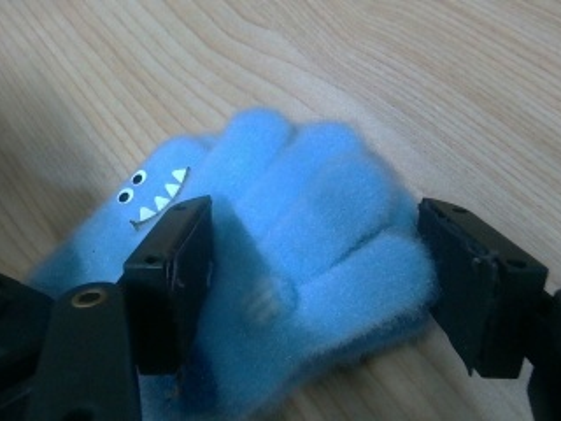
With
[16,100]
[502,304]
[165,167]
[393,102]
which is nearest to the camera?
[502,304]

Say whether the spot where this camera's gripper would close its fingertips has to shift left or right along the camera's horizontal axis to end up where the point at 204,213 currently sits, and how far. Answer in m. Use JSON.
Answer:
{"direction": "left", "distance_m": 0.025}

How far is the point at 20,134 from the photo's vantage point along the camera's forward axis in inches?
5.80

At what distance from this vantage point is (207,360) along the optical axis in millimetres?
75

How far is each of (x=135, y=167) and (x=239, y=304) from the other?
0.077 m

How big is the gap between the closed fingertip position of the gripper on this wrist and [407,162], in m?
0.039

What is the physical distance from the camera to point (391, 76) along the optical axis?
0.132 m

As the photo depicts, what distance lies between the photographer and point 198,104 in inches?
5.50

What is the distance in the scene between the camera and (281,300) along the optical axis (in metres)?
0.076

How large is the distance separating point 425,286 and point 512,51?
0.098m

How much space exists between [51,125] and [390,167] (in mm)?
128

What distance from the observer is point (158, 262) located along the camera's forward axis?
0.066m

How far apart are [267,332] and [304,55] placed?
10.5cm

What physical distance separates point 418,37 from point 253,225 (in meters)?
0.099

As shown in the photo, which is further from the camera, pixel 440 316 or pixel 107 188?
pixel 107 188

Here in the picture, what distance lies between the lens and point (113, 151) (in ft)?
0.451

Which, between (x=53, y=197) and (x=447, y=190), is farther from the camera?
(x=53, y=197)

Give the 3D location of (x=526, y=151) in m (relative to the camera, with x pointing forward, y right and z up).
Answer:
(0.115, 0.074, 0.018)

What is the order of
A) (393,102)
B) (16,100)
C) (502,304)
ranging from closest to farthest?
(502,304) < (393,102) < (16,100)

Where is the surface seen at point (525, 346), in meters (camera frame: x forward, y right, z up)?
(0.067, 0.043, -0.024)

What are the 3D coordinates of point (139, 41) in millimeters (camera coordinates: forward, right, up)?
(156, -58, 70)

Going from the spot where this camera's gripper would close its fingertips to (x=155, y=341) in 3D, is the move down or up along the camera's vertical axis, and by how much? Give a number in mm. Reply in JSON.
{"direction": "down", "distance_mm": 17}

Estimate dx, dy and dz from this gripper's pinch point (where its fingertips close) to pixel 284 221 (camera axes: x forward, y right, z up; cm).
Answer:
(-3.0, -0.7, 0.4)

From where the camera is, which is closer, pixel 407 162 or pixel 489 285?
pixel 489 285

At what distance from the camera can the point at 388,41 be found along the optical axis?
0.137 m

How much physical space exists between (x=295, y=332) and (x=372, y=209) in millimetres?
29

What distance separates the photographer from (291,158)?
0.301ft
